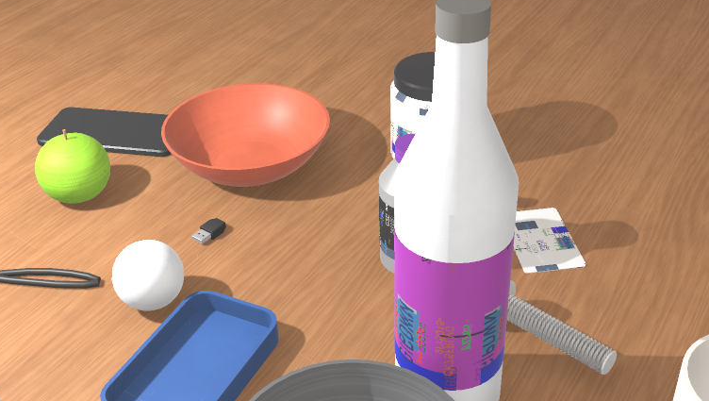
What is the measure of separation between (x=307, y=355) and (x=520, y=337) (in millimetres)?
165

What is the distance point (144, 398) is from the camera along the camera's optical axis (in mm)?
674

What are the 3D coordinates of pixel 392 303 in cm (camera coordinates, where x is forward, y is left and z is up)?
(75.6, -3.1, -8.4)

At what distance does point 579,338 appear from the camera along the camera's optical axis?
2.224ft

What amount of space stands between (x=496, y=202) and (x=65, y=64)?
0.75m

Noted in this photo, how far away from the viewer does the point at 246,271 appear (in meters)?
0.79

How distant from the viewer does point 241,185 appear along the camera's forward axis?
34.31 inches

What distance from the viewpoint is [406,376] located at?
60.7 cm

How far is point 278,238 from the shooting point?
831 millimetres

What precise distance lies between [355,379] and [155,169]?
399 millimetres

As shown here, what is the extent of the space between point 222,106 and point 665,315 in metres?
0.48

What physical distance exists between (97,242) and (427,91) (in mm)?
329

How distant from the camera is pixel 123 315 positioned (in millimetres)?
752

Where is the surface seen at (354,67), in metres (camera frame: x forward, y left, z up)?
(1.097, 0.001, 0.158)

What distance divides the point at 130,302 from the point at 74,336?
0.176ft

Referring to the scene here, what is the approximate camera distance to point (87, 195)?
0.86 metres

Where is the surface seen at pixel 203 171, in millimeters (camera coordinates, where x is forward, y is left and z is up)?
(851, 139, 27)

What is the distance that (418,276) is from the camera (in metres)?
0.58
